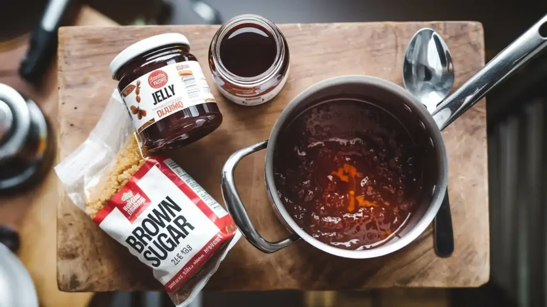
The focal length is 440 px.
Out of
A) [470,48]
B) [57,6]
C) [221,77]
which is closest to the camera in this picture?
[221,77]

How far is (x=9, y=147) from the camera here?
29.0 inches

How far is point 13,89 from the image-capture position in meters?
0.77

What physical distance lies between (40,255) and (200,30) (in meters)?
0.51

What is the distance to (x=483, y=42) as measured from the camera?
63cm

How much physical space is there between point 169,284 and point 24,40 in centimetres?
60

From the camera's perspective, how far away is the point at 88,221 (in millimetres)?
617

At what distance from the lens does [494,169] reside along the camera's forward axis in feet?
3.03

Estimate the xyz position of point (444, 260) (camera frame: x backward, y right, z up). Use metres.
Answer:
(-0.62, 0.24, -0.15)

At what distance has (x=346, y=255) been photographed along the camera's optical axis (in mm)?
464

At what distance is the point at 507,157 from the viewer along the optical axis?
886 mm

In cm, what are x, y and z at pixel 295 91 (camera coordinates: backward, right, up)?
(-62, 3, 9)

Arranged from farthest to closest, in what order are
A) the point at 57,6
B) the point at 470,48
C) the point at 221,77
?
the point at 57,6, the point at 470,48, the point at 221,77

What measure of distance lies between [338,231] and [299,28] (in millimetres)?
289

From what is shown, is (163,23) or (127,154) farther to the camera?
(163,23)

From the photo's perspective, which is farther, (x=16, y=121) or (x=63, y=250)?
(x=16, y=121)

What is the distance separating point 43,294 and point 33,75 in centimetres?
40

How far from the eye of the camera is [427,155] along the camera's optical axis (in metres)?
0.52

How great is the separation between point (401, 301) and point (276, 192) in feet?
2.09

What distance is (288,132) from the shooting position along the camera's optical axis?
0.54m

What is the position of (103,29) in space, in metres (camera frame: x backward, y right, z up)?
(-0.62, -0.24, 0.18)

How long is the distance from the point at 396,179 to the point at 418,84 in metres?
0.15

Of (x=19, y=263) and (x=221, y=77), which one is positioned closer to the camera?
(x=221, y=77)
